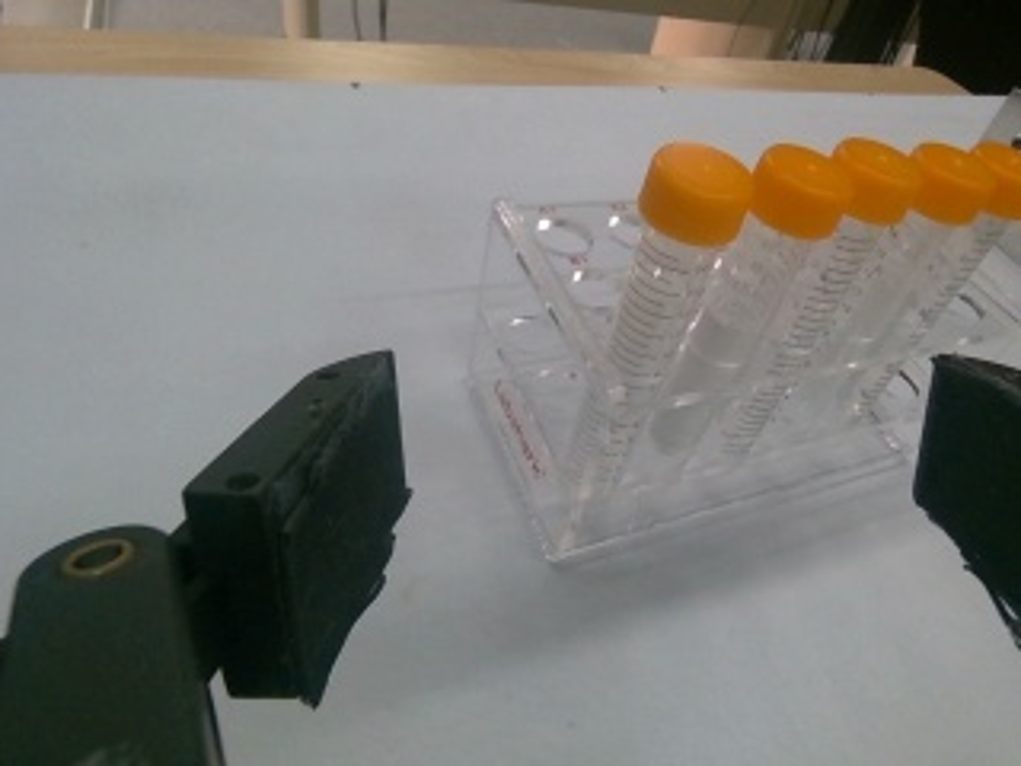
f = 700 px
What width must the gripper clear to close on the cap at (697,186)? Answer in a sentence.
Width-wise, the cap at (697,186) comes in at 0.020 metres.
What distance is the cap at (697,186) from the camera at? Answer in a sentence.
The depth of the cap at (697,186) is 0.127 metres.
